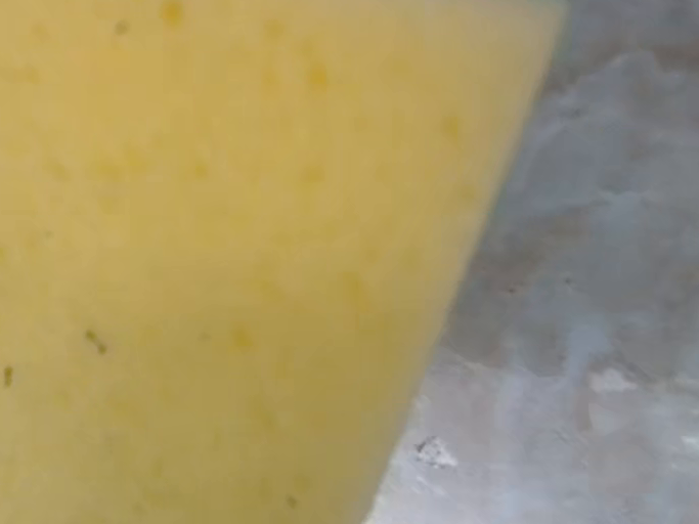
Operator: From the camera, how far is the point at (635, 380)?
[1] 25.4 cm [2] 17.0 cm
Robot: [2] 17.0 cm
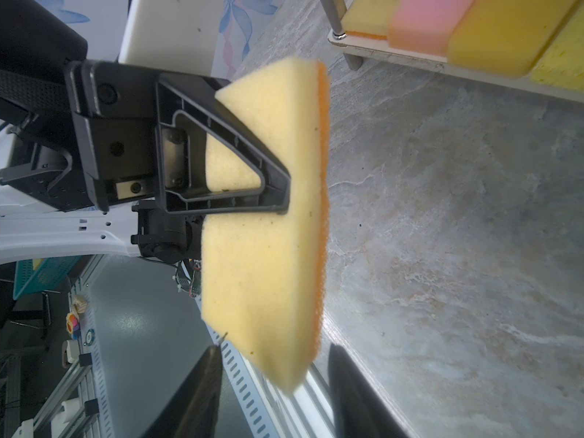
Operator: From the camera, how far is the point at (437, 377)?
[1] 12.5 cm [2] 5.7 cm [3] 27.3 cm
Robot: [3] 27.3 cm
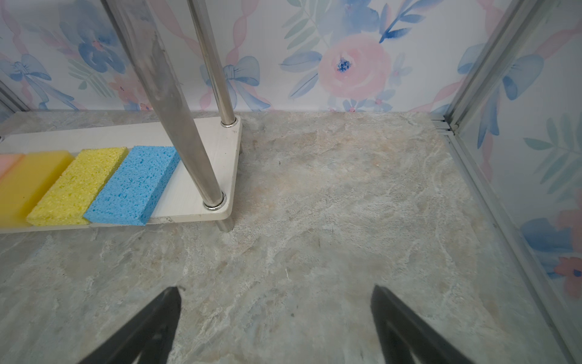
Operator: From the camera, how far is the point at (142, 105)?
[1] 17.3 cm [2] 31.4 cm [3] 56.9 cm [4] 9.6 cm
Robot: [3] 56.9 cm
